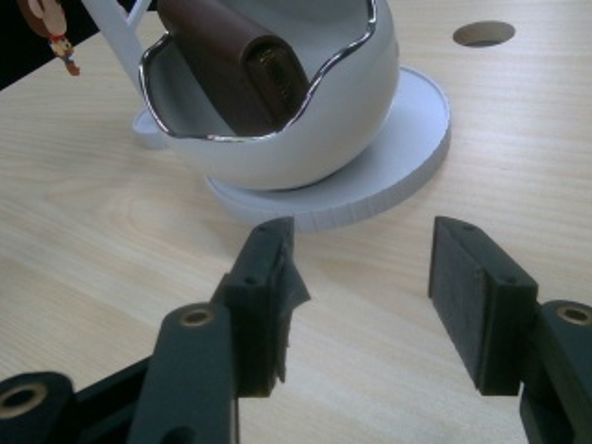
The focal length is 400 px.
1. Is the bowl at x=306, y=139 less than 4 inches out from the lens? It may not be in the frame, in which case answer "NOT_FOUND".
no
